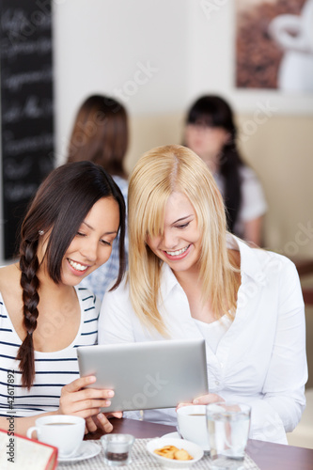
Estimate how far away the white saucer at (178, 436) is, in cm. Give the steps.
Edges: (165, 434), (209, 449)
Physical span ≈ 8.9 cm
Apparent span = sqrt((209 - 165)^2 + (449 - 434)^2) = 46 px
Focal length ≈ 1150 px
Depth = focal length * physical span / apparent span = 1150 * 8.9 / 46 = 222.5 cm
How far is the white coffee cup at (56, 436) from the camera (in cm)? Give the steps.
Edges: (26, 435), (84, 435)
Physical span ≈ 10.4 cm
Apparent span = 84 - 26 = 58 px
Depth = focal length * physical span / apparent span = 1150 * 10.4 / 58 = 206.2 cm
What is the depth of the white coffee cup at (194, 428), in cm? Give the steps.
Edges: (200, 405), (204, 451)
Physical span ≈ 8.7 cm
Apparent span = sqrt((204 - 200)^2 + (451 - 405)^2) = 46 px
Depth = focal length * physical span / apparent span = 1150 * 8.7 / 46 = 217.5 cm
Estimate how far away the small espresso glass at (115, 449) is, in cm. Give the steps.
Edges: (100, 441), (134, 441)
Physical span ≈ 6.1 cm
Apparent span = 134 - 100 = 34 px
Depth = focal length * physical span / apparent span = 1150 * 6.1 / 34 = 206.3 cm
